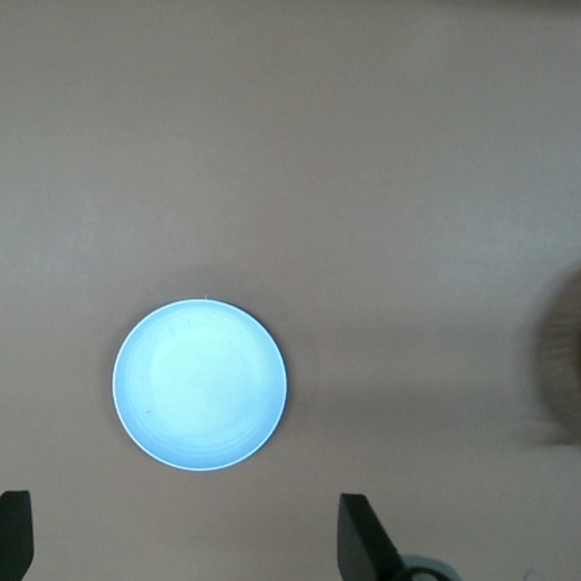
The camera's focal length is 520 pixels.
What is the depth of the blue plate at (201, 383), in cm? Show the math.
True size ≈ 20.1 cm
Edge pixels: (112, 385), (287, 385)
Size in pixels = 287 − 112 = 175 px
Distance = focal length × true size / size in pixels = 520 × 20.1 / 175 = 59.7 cm
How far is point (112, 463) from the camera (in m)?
0.63
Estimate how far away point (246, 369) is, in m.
0.60
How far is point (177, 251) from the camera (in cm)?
60.4
